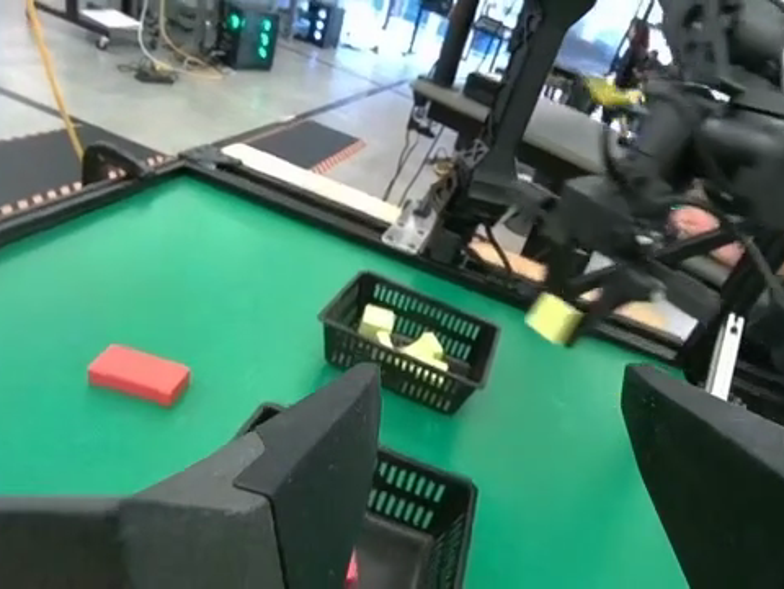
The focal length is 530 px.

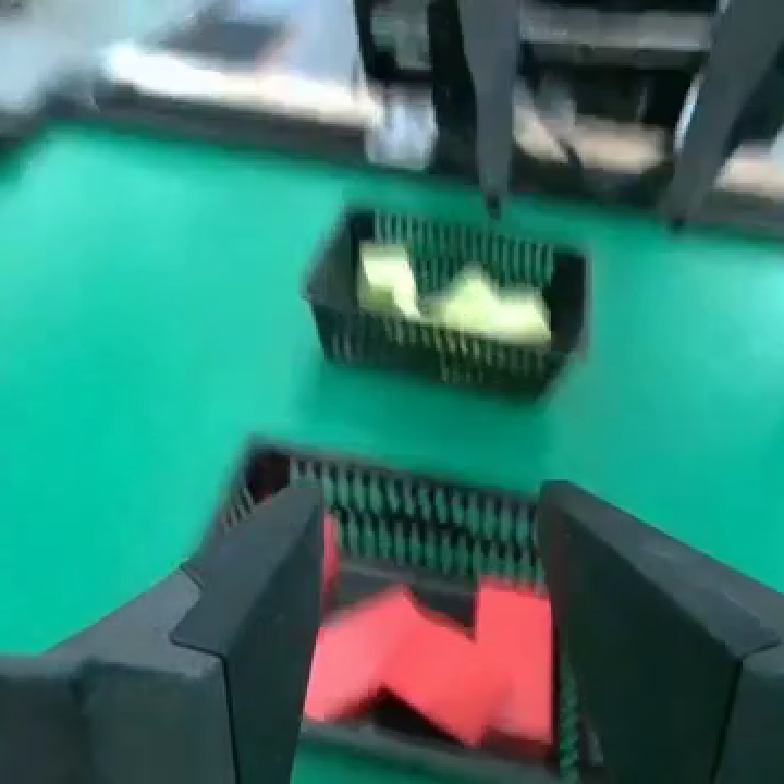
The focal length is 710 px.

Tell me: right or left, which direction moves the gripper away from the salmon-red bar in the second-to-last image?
right
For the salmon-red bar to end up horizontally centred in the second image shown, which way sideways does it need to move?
left
